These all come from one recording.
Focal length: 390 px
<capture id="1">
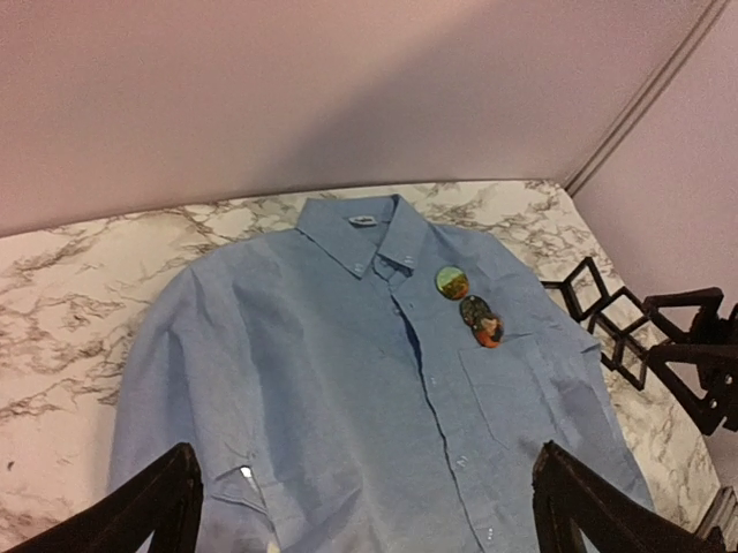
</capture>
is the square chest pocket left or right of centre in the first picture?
Right.
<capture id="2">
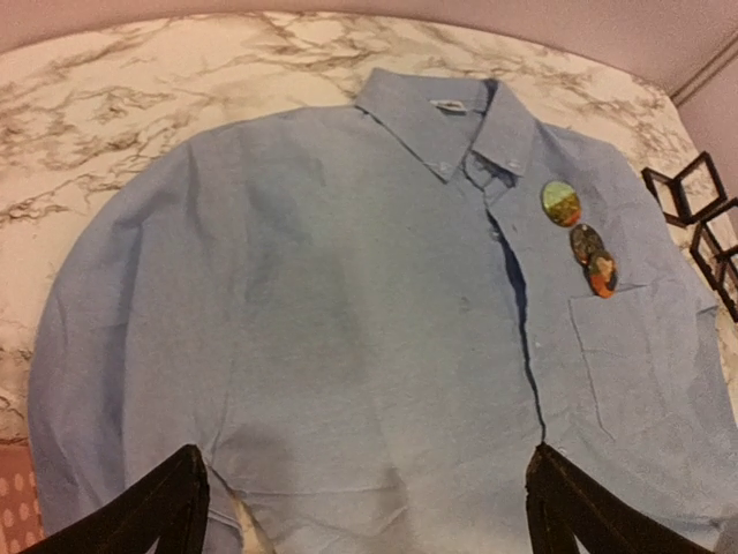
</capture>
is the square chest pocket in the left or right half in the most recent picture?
Right.
